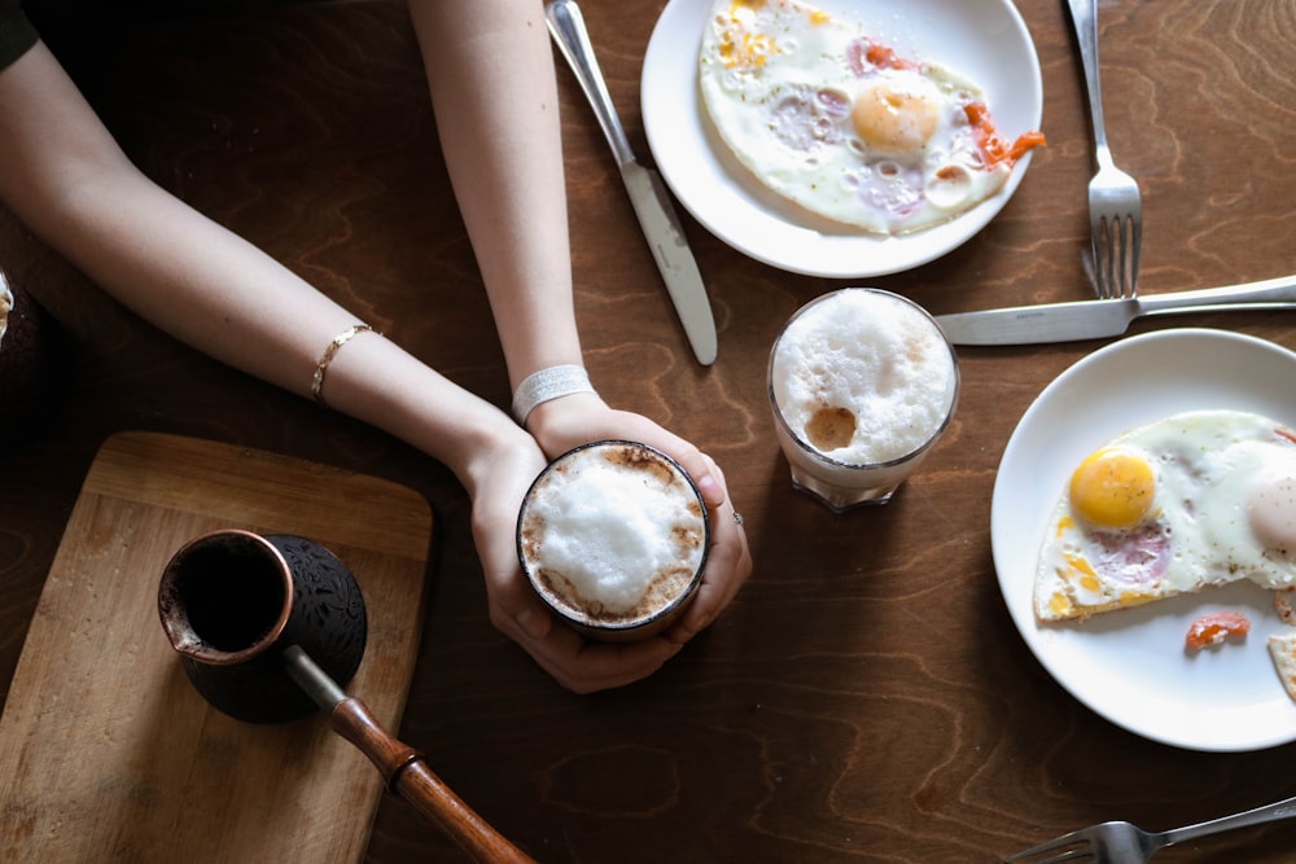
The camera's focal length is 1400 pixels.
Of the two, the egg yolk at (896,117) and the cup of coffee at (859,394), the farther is the egg yolk.
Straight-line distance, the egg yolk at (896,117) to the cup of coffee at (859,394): 204 millimetres.
